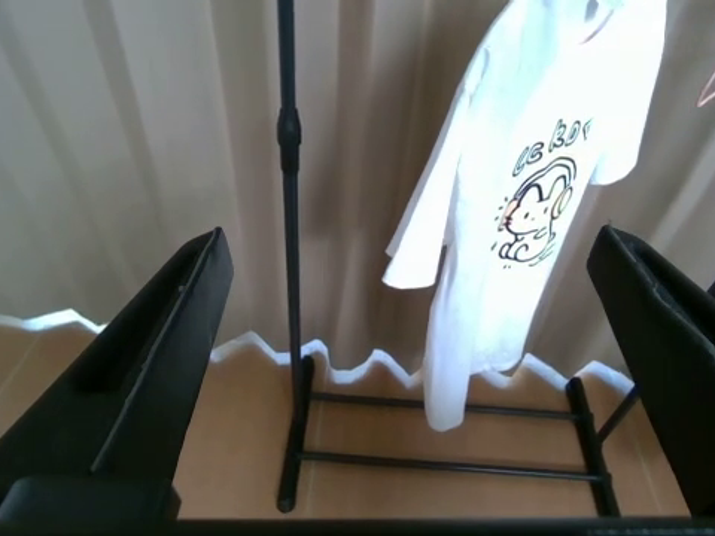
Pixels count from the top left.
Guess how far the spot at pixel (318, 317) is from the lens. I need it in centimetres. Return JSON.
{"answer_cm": 125.4}
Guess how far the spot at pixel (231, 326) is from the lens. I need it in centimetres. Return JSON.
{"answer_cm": 132.6}
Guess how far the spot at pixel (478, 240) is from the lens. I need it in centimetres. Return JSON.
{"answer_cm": 55.9}
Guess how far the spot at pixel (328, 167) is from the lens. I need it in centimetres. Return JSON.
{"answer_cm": 91.9}
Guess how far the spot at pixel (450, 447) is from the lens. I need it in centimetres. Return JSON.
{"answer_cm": 120.5}
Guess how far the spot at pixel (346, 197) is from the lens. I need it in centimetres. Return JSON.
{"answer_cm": 94.6}
